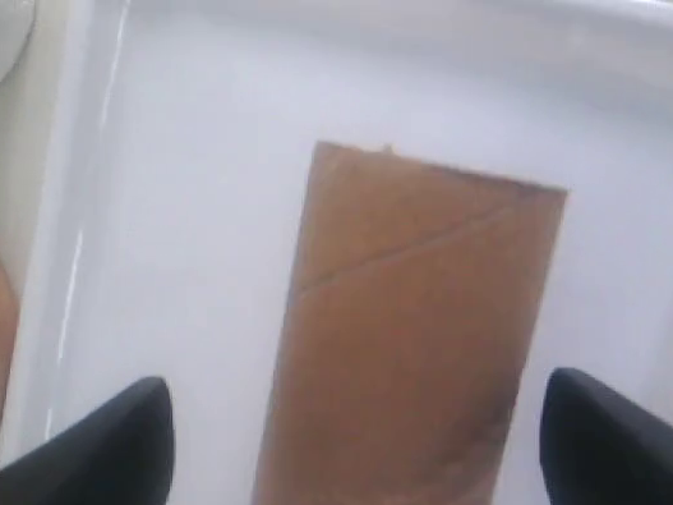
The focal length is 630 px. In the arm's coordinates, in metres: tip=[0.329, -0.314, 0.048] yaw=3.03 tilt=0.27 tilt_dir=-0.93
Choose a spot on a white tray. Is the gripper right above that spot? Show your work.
White tray: pixel (628, 105)
Where the gripper would land: (366, 446)
Error right in the image: about 0.057 m
Error up in the image: about 0.068 m
Image right, in the arm's axes = (cos(yaw), sin(yaw)) = (cos(3.03), sin(3.03)) = (-0.994, 0.111)
Image up, in the arm's axes = (-sin(yaw), cos(yaw)) = (-0.111, -0.994)
Move = error right * image right + error up * image up = 0.057 * (-0.994, 0.111) + 0.068 * (-0.111, -0.994) = (-0.064, -0.061) m
Target = tip + move = (0.329, -0.314) + (-0.064, -0.061) = (0.265, -0.375) m
Distance to move = sqrt((-0.064)^2 + (-0.061)^2) = 0.088 m
Lined up (within 0.02 m)? 0.088 >= 0.02, so no
